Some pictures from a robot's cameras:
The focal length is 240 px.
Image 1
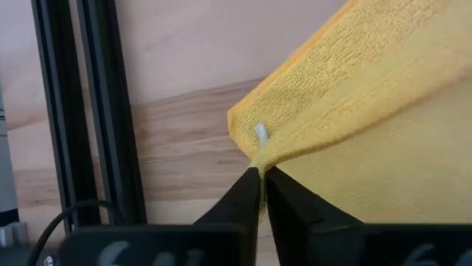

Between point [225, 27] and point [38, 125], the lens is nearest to point [225, 27].
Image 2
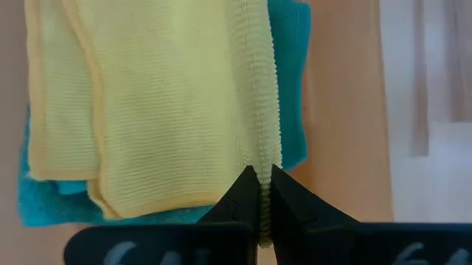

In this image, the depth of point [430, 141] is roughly 18.1 cm.
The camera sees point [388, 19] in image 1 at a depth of 12.2 cm.
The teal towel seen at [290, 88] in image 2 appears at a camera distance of 15.6 cm.
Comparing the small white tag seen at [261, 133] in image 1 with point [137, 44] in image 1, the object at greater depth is point [137, 44] in image 1.
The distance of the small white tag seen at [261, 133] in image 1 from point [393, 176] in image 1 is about 7.5 cm.
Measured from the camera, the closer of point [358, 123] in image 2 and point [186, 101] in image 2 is point [186, 101] in image 2.
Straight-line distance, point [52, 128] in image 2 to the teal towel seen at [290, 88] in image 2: 13.8 cm.
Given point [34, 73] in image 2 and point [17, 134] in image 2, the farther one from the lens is point [17, 134] in image 2.
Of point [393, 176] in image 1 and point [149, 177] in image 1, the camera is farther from point [149, 177] in image 1.
